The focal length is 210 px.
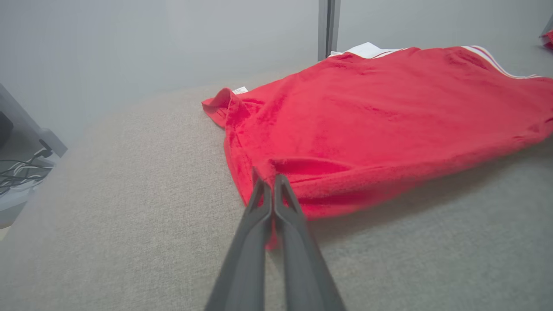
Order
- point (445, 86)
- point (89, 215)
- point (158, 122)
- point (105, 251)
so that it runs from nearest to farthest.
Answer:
point (105, 251), point (89, 215), point (445, 86), point (158, 122)

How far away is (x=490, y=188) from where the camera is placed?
17.0 centimetres

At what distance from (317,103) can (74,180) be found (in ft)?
1.024

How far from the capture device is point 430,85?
0.276 m

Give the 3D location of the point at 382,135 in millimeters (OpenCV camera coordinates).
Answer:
(111, -16, 216)

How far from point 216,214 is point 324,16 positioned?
677mm

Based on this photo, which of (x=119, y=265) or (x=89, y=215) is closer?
(x=119, y=265)

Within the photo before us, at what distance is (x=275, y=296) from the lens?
0.433 ft

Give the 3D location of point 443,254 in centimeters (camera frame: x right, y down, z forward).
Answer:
(11.6, 7.2, 14.1)

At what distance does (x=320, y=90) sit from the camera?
0.954ft

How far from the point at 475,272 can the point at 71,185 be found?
1.276ft

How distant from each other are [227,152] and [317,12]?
0.595m

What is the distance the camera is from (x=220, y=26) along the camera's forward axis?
22.76 inches

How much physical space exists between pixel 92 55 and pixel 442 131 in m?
0.774

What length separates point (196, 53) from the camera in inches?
23.86

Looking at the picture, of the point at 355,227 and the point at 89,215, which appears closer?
the point at 355,227

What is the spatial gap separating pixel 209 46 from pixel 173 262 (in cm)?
60.0

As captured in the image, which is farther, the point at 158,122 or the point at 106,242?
the point at 158,122

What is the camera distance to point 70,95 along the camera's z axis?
0.596 metres

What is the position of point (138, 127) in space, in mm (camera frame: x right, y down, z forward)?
(-206, -35, 316)

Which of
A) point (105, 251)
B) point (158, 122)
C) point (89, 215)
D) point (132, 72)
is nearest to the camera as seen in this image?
point (105, 251)

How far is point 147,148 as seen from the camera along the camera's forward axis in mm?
266

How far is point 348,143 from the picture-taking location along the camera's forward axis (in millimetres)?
212
